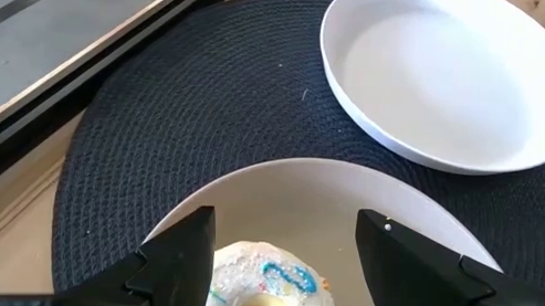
The spot at (498, 76) sits 295 mm from the camera.
The spot at (25, 94) is at a depth of 225 mm.
The distance between the lens and the spot at (245, 266) is 164 mm.
Of the spot at (208, 83) and the spot at (50, 185), the one sitting further away is the spot at (208, 83).
The distance from the spot at (16, 24) to the spot at (50, 185) is 1443 mm.
Of the spot at (284, 176) and the spot at (16, 24), the more remote from the camera is the spot at (16, 24).
